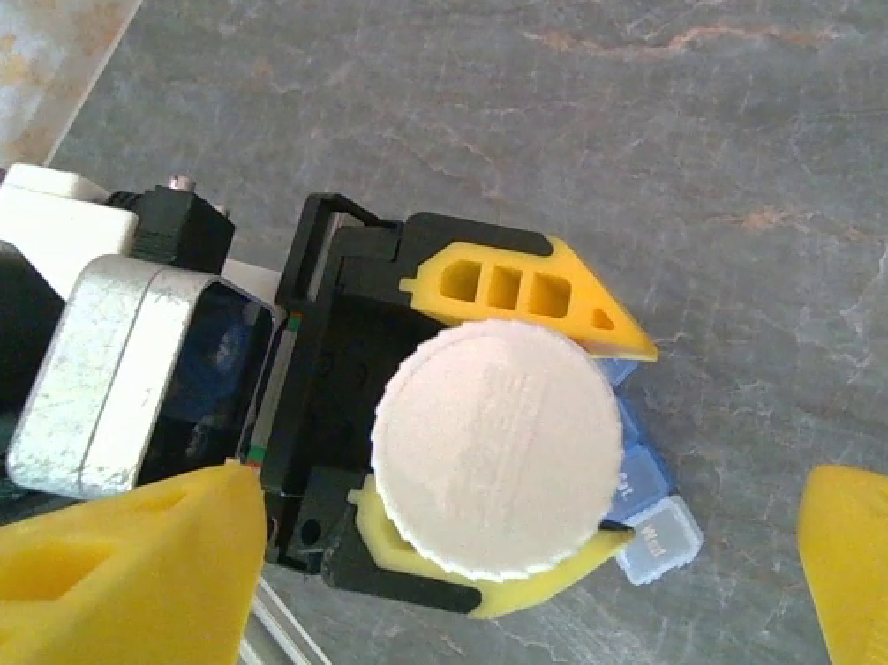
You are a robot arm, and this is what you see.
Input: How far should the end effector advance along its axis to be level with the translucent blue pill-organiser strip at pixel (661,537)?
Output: 6.5 inches.
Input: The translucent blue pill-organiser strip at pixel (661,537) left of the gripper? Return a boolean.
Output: False
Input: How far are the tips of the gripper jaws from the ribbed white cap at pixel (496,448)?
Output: 0.6 inches.
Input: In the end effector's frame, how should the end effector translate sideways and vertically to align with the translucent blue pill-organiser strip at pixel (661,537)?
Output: Right 2.5 inches, down 7.9 inches.
